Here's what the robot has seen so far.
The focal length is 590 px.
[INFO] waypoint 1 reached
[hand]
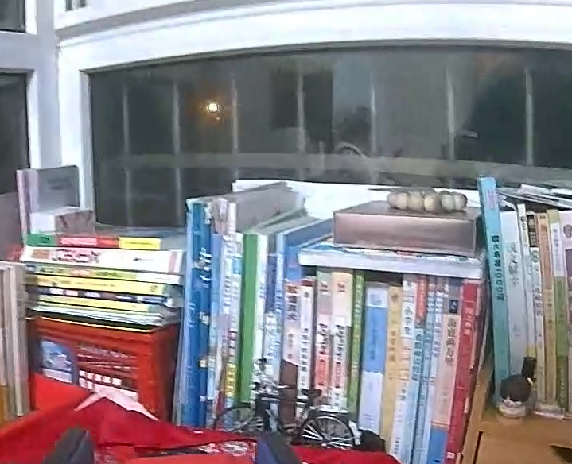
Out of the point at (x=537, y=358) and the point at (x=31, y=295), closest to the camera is the point at (x=537, y=358).
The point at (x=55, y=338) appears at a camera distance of 0.766 m.
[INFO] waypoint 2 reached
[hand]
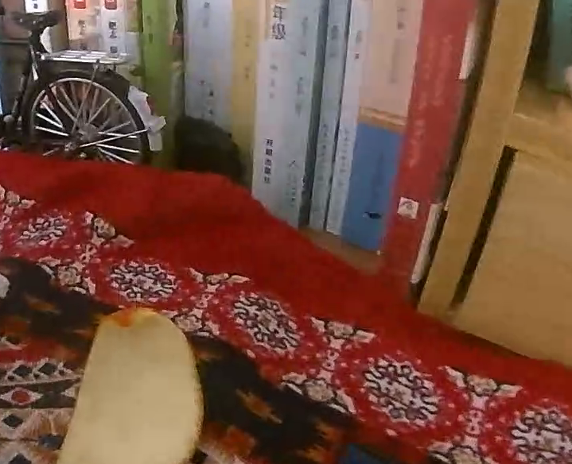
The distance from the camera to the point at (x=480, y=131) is 0.185 m.
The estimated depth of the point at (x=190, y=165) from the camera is 0.285 m.
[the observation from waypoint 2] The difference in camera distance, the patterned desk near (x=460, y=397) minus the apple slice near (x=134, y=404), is 0.025 m.
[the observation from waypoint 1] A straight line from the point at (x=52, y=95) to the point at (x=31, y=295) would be 0.420 m long.
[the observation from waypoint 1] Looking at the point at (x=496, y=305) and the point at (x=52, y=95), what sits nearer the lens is the point at (x=496, y=305).
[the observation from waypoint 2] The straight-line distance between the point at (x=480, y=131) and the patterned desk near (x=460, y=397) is 0.086 m.
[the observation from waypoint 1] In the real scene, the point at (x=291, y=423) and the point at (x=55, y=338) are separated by 0.348 m, point to point.
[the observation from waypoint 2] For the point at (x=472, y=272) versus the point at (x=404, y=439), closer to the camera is the point at (x=404, y=439).
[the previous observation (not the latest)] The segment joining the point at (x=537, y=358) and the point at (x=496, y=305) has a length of 0.084 m.
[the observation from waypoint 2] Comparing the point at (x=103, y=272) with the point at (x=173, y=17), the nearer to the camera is the point at (x=103, y=272).
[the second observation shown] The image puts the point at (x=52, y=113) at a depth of 0.259 m.
